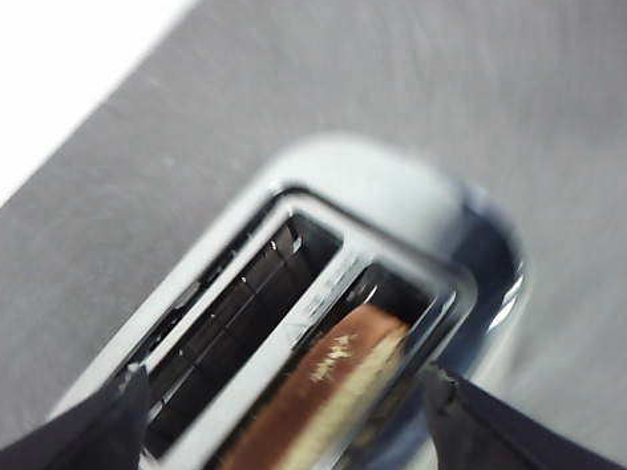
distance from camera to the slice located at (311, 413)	9.2in
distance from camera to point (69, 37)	23.2in
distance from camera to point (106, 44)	24.8in
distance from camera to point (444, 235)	11.4in
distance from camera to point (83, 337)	20.4in
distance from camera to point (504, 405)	4.3in
